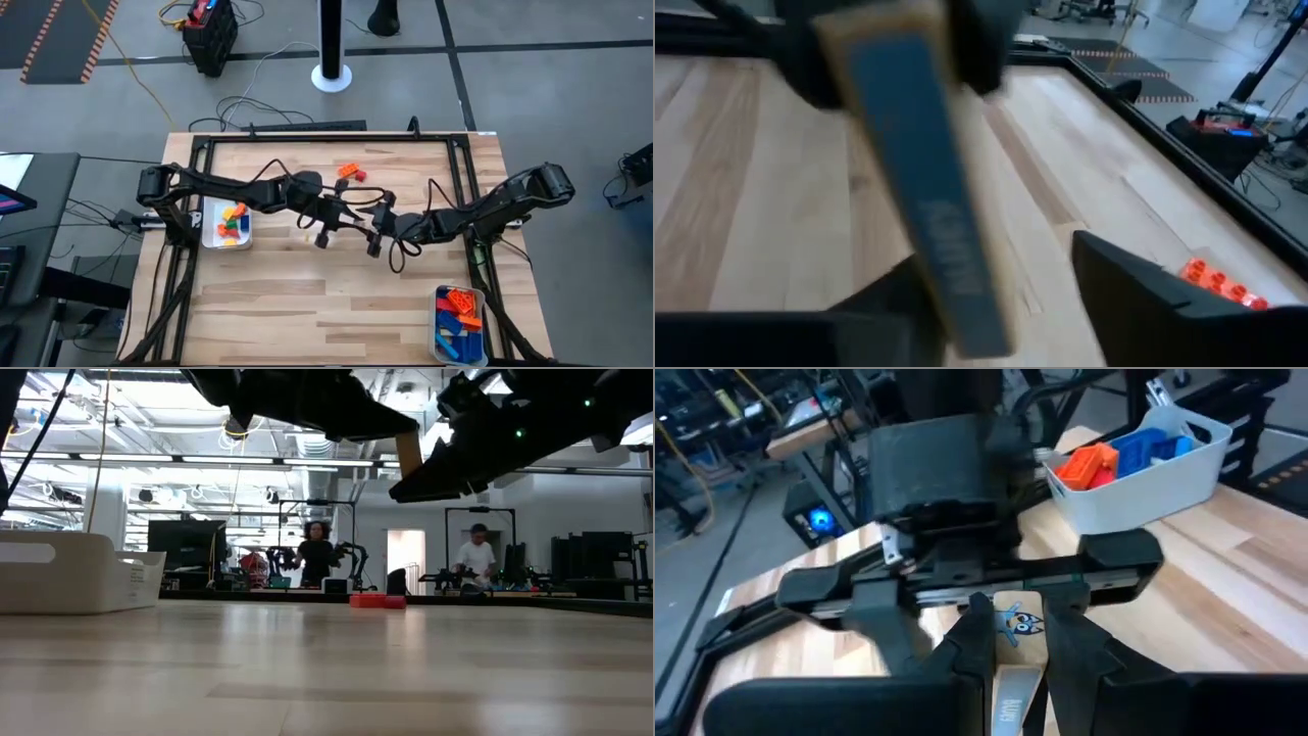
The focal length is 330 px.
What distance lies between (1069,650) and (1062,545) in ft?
1.23

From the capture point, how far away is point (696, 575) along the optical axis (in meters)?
2.87

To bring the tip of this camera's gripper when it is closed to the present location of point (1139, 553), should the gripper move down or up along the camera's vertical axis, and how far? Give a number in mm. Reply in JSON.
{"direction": "up", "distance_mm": 20}

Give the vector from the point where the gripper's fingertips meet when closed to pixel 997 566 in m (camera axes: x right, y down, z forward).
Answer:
(-0.004, -0.014, 0.050)

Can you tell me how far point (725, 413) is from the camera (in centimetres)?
367.7

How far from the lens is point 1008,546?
15.9cm

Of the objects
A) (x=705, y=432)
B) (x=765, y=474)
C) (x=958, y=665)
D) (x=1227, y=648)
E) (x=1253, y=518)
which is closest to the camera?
(x=958, y=665)

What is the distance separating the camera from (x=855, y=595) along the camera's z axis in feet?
0.50

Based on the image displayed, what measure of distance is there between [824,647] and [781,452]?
1.48 m

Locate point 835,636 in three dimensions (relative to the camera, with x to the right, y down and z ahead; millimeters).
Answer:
(-196, 107, 435)

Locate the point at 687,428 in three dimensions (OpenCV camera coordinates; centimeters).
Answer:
(-320.7, -138.8, 354.5)

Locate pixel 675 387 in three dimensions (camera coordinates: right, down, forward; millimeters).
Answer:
(-3247, -1763, 3449)

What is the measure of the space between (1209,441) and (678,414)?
4872 mm

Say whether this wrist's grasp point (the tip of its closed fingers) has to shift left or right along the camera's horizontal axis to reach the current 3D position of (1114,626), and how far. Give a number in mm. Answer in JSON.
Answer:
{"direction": "right", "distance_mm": 118}

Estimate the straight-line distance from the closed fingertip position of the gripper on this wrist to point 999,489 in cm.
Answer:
4.4

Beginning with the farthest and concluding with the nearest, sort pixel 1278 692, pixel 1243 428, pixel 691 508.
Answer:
pixel 691 508 → pixel 1243 428 → pixel 1278 692

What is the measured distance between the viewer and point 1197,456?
0.36 metres

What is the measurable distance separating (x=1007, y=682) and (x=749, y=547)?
3.59m

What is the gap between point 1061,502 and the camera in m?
0.44

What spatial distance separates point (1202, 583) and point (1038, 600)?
303 millimetres

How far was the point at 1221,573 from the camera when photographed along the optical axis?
32.9cm

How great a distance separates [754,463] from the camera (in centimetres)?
428.1

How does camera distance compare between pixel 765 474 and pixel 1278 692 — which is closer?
pixel 1278 692

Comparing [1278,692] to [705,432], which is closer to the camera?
[1278,692]

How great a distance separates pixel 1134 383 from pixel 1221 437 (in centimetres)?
16.1

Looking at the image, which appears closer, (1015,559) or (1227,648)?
(1015,559)

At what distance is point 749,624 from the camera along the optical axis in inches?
19.22
